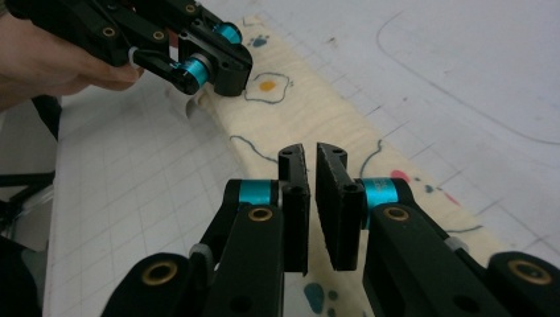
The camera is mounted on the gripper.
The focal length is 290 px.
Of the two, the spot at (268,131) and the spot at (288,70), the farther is the spot at (288,70).
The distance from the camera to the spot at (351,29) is 222 mm.
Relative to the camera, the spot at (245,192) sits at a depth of 83 mm.
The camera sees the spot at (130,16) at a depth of 146 mm.
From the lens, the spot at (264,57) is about 184 mm away.
